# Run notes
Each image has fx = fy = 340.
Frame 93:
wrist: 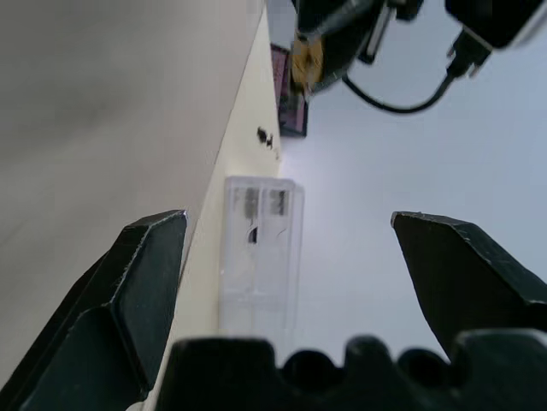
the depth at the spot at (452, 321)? Around 72 mm.
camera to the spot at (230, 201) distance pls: Around 427 mm.
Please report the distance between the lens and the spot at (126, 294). Around 59 mm.
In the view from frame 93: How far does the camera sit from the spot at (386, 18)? Around 156 mm.
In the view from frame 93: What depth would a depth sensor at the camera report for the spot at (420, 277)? Around 87 mm.
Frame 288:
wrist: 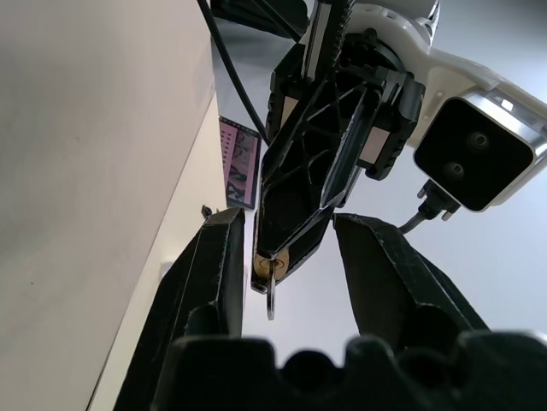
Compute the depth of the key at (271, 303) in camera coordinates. Around 104 mm.
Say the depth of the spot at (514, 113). Around 132 mm.
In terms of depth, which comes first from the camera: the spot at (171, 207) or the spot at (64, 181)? The spot at (64, 181).
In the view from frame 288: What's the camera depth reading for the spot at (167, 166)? Around 389 mm.
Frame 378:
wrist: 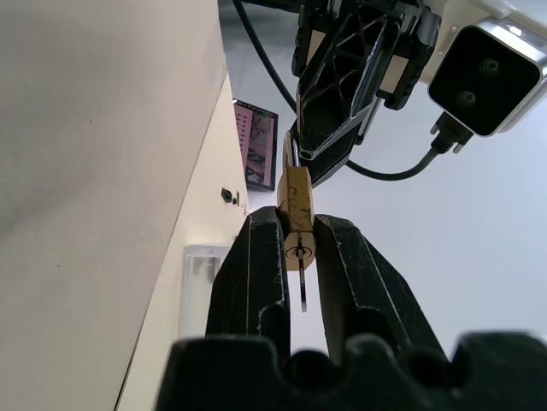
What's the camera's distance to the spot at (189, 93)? Around 396 mm.
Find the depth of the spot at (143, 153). Around 284 mm.
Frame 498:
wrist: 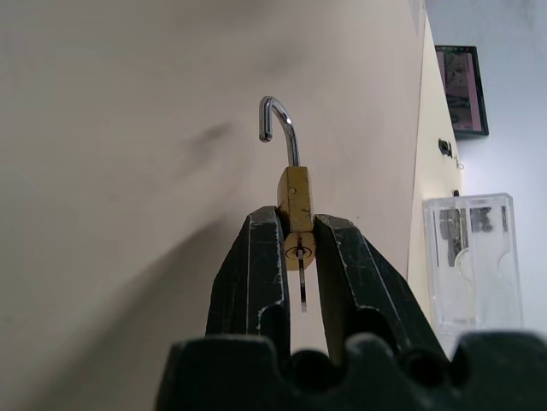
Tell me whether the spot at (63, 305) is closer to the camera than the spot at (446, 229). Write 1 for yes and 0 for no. 1
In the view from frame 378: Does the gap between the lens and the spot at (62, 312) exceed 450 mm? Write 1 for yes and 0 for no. 0
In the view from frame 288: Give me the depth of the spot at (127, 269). Around 306 mm.
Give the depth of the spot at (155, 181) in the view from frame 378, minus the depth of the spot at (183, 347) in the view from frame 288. 254 mm.
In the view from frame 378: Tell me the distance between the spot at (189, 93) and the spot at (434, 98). Around 295 mm.
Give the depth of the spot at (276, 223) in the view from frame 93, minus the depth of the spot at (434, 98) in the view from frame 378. 251 mm.
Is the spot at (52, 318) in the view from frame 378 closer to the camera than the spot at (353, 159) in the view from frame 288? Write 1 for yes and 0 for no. 0
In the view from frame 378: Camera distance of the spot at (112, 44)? Around 233 mm.
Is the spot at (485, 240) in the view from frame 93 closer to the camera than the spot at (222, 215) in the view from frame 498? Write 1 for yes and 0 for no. 1
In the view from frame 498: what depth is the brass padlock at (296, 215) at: Around 100 mm.
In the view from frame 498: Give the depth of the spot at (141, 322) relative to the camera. Around 85 mm.
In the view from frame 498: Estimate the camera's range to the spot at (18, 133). Around 66 mm.
